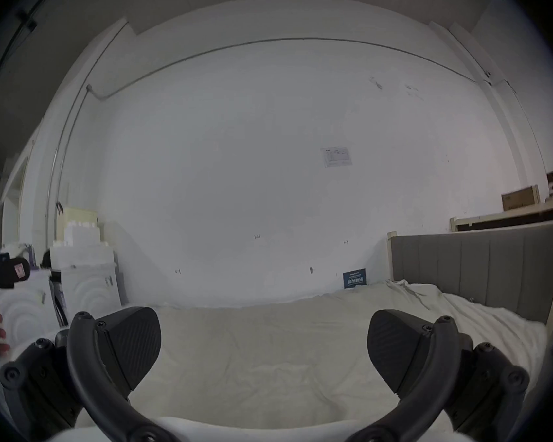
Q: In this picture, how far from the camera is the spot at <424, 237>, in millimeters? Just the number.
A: 784
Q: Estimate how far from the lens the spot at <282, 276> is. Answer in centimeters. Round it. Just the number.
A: 122
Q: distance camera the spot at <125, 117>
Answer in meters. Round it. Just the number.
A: 1.41
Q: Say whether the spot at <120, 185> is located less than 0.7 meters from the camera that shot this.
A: no
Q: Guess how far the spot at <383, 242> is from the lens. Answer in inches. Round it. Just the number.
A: 49
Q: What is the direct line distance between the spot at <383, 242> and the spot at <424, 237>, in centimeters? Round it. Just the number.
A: 46
